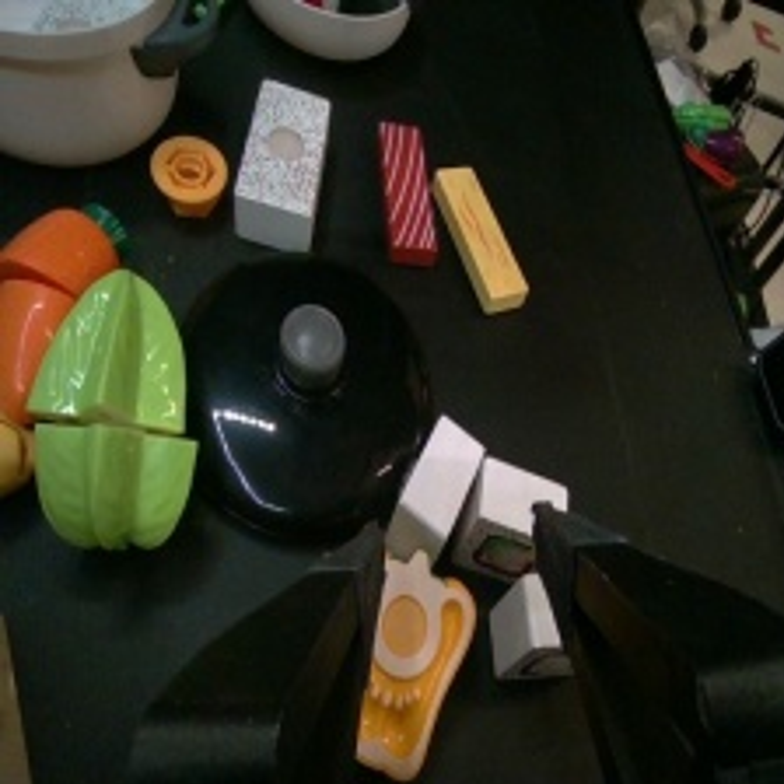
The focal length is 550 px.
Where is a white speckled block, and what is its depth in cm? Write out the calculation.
Position in the image: (281, 169)
Opposite edges: (242, 160), (318, 172)
Apparent span = √((318 - 242)² + (172 - 160)²) = 77 px
Actual span ≈ 3.8 cm
Distance from the camera = focal length · actual span / apparent span = 550 · 3.8 / 77 = 27.1 cm
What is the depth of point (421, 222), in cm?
31.4
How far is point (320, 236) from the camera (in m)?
0.305
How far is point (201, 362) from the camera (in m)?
0.227
